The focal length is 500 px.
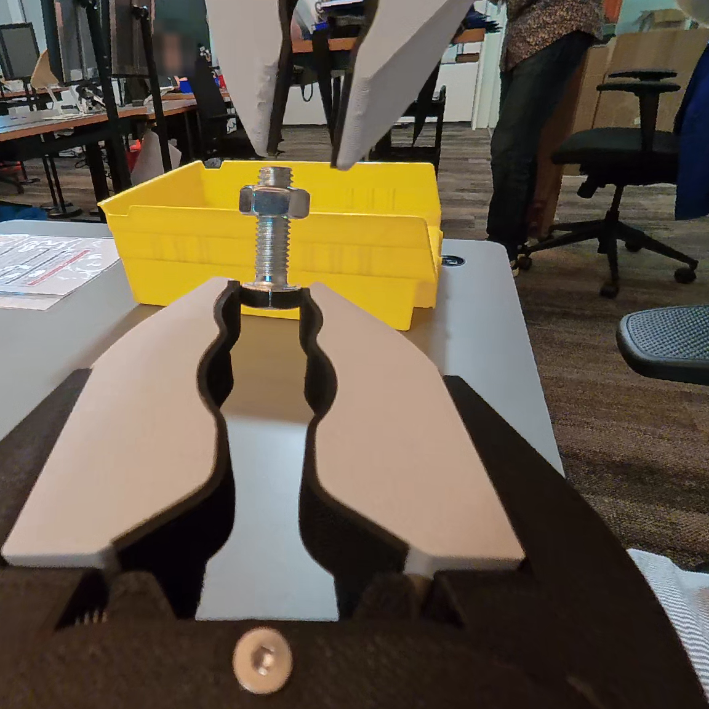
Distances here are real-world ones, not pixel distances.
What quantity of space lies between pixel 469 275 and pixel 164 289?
1.023ft

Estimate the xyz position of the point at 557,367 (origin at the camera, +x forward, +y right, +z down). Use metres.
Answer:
(1.777, 0.645, 0.033)

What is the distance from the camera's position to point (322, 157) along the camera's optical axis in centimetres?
448.6

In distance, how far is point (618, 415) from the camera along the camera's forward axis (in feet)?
5.17

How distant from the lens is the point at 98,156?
2.87 metres

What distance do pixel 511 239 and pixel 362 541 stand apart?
2376 mm

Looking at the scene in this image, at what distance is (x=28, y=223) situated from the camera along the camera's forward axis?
2.310 ft

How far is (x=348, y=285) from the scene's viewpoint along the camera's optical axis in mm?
410

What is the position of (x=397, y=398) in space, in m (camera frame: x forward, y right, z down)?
(0.091, 0.007, 0.007)

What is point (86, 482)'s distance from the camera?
0.07 metres

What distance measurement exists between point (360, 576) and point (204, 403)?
3.7cm

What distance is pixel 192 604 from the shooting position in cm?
21.5

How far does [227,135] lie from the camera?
3.37m

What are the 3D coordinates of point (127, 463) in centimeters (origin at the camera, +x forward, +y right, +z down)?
(7.2, -3.5, 1.7)

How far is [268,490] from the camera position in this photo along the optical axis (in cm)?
27.4
